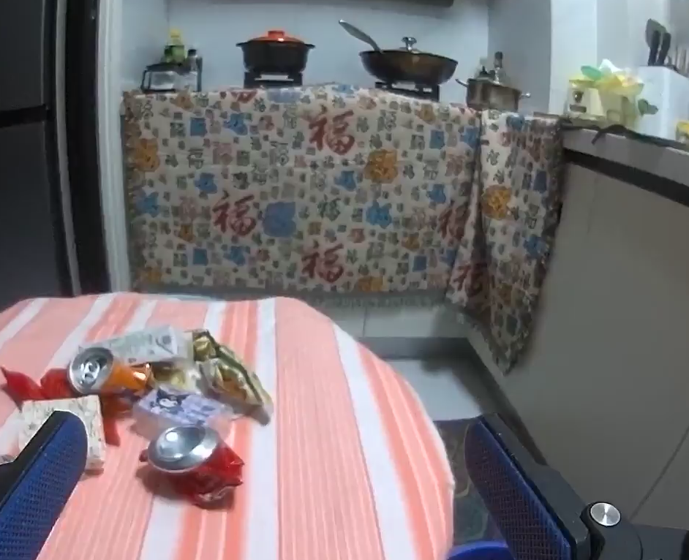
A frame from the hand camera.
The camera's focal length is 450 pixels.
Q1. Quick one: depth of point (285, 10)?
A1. 1.48 meters

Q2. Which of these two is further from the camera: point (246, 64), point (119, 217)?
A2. Point (246, 64)

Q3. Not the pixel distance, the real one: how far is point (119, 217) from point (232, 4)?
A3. 0.97 meters

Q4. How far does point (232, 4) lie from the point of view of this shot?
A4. 1.44 meters

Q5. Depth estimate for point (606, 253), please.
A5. 0.77 meters

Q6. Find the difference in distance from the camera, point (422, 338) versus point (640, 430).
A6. 0.79 meters

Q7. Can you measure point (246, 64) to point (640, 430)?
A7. 1.42 meters

